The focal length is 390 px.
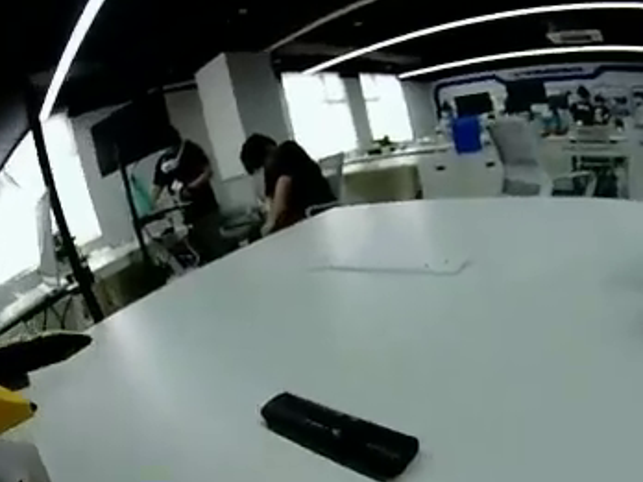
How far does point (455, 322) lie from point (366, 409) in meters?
0.165

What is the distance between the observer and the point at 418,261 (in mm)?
644

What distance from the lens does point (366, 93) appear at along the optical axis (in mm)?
5735

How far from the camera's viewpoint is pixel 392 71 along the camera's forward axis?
19.356 feet

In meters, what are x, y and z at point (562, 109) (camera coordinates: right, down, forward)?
(3.227, -1.989, 4.429)

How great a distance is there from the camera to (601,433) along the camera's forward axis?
198 millimetres

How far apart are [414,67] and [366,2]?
2598mm

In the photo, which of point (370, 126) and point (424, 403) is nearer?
point (424, 403)

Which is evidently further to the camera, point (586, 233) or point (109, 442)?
point (586, 233)

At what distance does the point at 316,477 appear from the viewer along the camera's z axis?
0.243m

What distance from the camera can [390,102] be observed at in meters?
5.936

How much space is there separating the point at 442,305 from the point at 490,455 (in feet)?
0.839

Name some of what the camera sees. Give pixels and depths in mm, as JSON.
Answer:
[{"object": "remote control", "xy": [340, 434], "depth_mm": 265}]

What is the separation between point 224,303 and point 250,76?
12.225 ft

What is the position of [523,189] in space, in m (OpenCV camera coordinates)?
(1.119, -0.333, 1.969)

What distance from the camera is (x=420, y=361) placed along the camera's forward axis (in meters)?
0.359

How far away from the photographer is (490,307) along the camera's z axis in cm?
42.6

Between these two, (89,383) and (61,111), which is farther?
(61,111)
